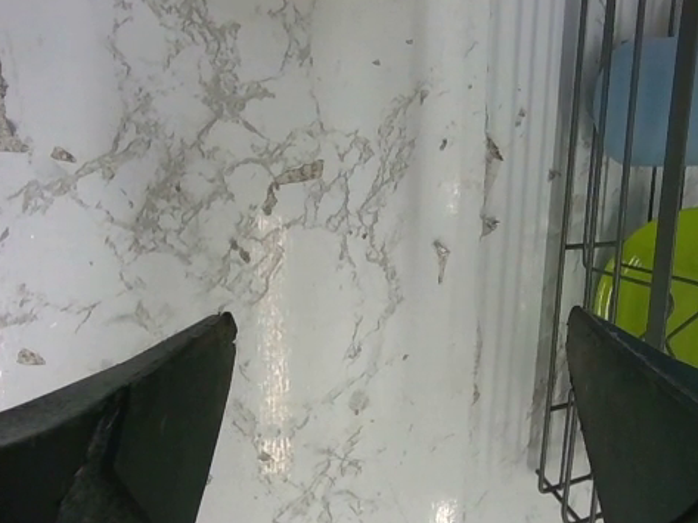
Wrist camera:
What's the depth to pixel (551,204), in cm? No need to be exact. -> 37 cm
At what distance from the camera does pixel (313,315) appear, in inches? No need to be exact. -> 12 in
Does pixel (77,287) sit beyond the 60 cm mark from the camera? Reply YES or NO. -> NO
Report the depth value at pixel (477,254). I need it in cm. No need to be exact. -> 35 cm
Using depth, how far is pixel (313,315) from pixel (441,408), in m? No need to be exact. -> 0.11 m
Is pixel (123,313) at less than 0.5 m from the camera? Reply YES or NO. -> YES
